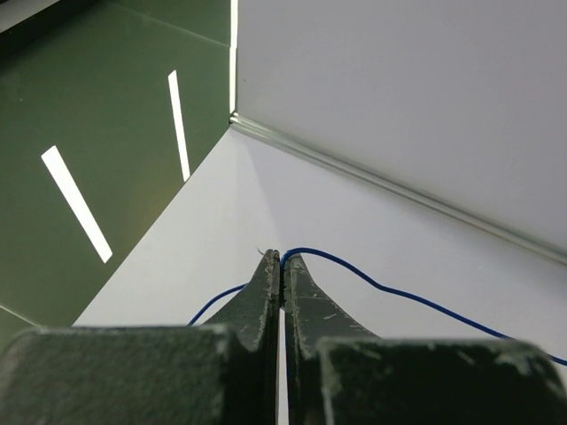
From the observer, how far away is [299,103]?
92.4cm

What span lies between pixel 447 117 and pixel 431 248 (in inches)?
11.88

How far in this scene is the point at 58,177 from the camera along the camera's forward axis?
102.8 cm

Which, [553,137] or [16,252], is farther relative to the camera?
[16,252]

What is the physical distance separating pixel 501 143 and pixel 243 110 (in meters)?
0.618

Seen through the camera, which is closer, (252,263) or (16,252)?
(252,263)

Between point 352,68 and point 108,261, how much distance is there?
70.3 centimetres

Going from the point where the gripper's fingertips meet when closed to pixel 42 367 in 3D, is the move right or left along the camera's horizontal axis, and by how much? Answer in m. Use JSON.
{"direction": "left", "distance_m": 0.021}

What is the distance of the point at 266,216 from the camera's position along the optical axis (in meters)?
0.894

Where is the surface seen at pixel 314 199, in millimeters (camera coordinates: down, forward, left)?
(-31, 935, -75)

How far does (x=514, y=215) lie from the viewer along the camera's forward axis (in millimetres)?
894

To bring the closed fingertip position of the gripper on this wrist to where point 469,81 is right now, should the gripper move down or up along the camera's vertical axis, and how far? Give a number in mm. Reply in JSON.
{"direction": "up", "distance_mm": 266}

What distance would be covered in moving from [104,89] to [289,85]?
69.6 centimetres

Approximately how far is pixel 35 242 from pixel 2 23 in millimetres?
871

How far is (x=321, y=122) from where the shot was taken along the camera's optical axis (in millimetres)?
938

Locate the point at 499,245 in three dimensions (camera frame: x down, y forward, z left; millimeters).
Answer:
(81, 922, -524)

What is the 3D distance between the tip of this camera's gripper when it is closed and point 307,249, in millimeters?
699

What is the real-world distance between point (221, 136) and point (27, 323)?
0.616m

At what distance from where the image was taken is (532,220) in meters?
0.882

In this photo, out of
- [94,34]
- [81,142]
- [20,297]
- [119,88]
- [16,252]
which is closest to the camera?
[20,297]

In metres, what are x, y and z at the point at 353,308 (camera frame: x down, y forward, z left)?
(0.023, 0.090, -0.016)

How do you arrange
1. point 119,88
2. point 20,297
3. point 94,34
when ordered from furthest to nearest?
1. point 94,34
2. point 119,88
3. point 20,297

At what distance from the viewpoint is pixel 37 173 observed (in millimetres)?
1029

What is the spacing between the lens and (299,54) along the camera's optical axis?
82.7 centimetres

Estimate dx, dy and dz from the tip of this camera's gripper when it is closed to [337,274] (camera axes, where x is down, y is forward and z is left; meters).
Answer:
(0.116, 0.681, -0.118)

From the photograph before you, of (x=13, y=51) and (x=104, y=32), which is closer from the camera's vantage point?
(x=13, y=51)

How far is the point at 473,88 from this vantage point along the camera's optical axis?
28.42 inches
